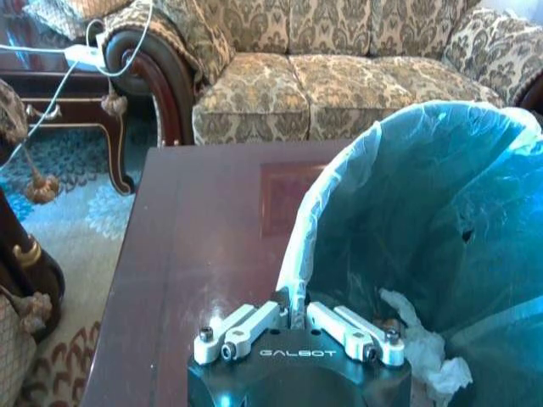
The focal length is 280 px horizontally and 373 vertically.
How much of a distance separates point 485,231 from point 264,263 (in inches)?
14.86

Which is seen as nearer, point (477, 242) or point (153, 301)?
point (477, 242)

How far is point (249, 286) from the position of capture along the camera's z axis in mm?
522

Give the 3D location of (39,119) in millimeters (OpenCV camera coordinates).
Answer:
(-1042, -280, 1213)

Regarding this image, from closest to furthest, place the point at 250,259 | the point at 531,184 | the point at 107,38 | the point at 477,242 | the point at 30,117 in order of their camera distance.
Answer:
1. the point at 531,184
2. the point at 477,242
3. the point at 250,259
4. the point at 107,38
5. the point at 30,117

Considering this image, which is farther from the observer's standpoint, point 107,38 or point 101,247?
point 101,247

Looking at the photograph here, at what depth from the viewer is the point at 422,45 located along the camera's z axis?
68.80 inches

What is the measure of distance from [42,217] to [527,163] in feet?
5.740

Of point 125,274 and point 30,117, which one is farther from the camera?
point 30,117

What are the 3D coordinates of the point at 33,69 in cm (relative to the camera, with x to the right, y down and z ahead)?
(-101.8, -42.6, 115.8)

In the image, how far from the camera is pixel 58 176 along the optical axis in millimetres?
1507

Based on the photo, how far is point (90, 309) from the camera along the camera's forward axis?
105.5 cm

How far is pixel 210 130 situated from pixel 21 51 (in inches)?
35.26

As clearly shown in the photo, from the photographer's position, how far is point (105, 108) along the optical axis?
1.164 metres

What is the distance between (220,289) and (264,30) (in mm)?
1379

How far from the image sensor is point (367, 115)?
127.5cm

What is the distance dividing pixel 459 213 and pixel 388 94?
114.8 cm

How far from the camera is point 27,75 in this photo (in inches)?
44.71

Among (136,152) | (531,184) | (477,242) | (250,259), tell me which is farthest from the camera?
(136,152)

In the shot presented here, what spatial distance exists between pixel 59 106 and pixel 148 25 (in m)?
0.523

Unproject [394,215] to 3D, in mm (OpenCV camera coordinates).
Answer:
(135, 10, 312)

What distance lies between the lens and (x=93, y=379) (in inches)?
15.82

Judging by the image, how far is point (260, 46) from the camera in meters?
1.604
